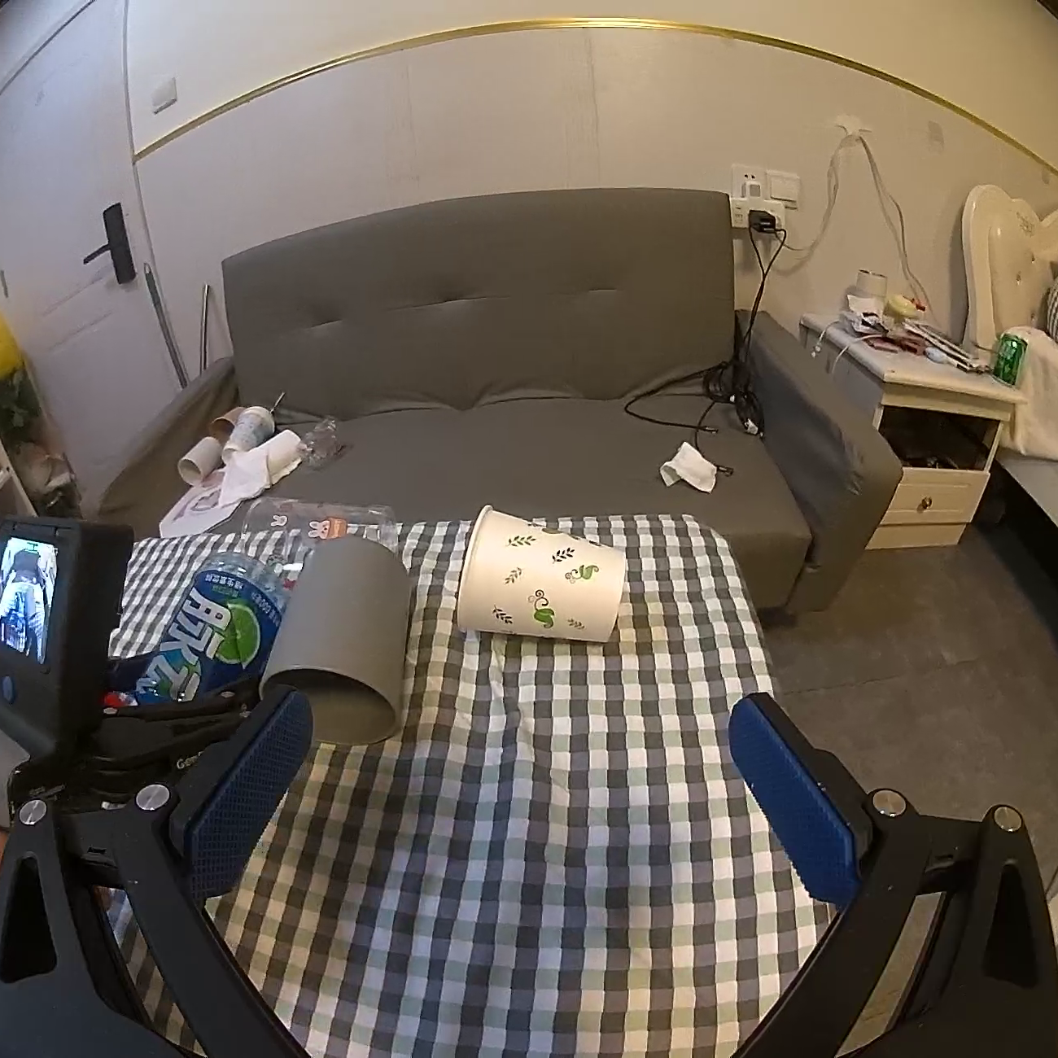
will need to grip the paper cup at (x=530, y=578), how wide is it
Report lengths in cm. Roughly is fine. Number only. 6
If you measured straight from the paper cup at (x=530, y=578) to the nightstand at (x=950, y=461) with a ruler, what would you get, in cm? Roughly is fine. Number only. 127
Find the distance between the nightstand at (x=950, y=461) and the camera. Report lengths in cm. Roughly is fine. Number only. 90
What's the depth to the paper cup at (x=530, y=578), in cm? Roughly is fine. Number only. 25
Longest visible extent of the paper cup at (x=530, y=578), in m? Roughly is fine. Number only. 0.08
